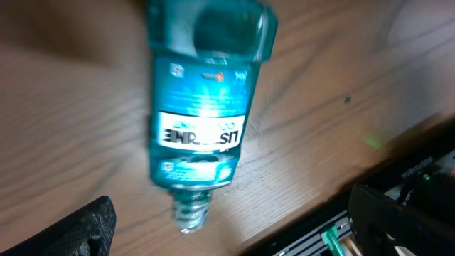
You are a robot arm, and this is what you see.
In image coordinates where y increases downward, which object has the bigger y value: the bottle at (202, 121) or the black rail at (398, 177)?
The black rail.
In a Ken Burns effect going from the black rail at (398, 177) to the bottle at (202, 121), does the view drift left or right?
Left.
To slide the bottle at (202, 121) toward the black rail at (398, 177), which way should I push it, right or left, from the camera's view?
Right.
